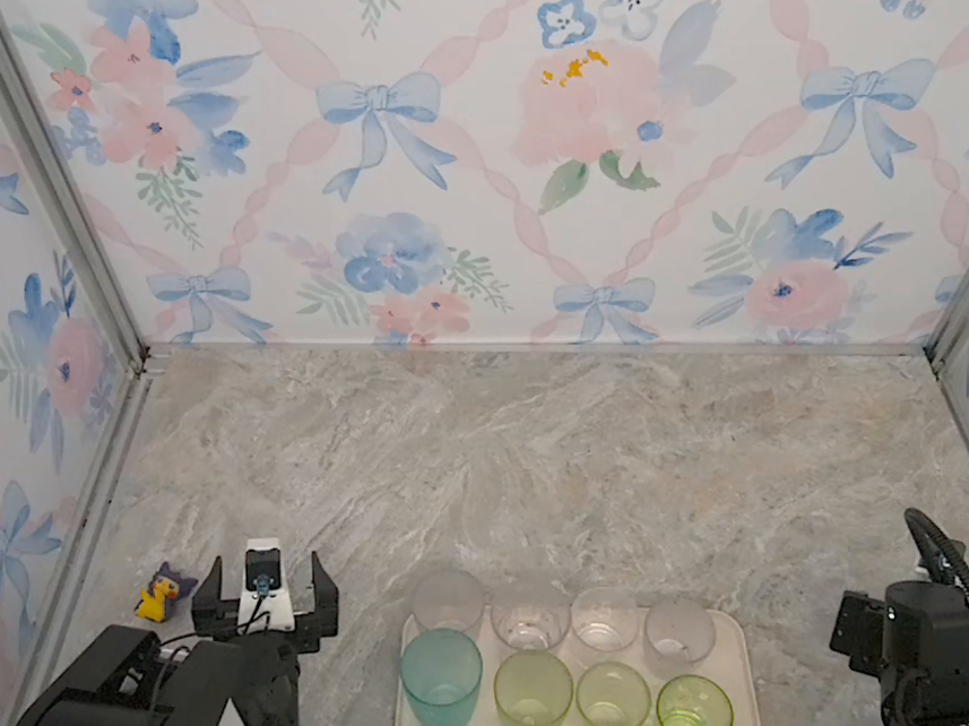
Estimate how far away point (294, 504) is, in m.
1.074
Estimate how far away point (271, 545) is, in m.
0.781
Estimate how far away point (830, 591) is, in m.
0.999
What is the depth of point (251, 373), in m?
1.223
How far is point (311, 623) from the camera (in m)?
0.820
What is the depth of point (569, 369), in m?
1.234
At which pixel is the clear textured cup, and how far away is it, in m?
(446, 603), 0.948 m
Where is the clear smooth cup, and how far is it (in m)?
(526, 620), 0.961 m
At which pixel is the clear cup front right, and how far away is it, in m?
(738, 565), 1.021 m
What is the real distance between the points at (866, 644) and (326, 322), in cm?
83.3
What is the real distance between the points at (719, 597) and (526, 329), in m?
0.497
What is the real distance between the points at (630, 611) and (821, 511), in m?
0.332
